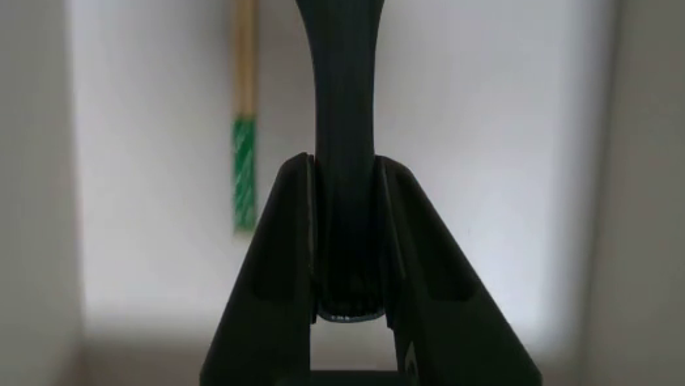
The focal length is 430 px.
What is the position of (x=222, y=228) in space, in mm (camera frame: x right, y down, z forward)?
(-76, 22, 266)

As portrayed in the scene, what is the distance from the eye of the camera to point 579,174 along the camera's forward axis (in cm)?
25.9

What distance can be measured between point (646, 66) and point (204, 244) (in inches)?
10.04

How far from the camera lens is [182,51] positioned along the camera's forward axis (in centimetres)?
24.6

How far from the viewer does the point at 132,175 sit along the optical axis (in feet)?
0.849

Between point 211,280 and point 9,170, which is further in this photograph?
point 211,280

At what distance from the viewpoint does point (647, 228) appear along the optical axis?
0.216 metres

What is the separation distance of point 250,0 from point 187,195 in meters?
0.123

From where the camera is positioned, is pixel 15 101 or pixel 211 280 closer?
pixel 15 101

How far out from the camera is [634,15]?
21.2cm

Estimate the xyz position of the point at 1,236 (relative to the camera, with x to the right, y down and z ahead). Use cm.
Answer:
(-16.5, 2.1, 19.6)

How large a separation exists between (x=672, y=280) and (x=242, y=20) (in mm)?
252

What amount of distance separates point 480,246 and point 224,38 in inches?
7.83

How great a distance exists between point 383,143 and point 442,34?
70 mm

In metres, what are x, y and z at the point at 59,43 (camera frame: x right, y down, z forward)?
(-0.163, -0.086, 0.231)

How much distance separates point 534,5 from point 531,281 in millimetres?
163

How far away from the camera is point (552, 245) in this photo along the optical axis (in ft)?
0.885

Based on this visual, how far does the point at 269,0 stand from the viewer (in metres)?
0.241

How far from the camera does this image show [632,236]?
0.746 ft

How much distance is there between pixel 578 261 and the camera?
0.872 ft
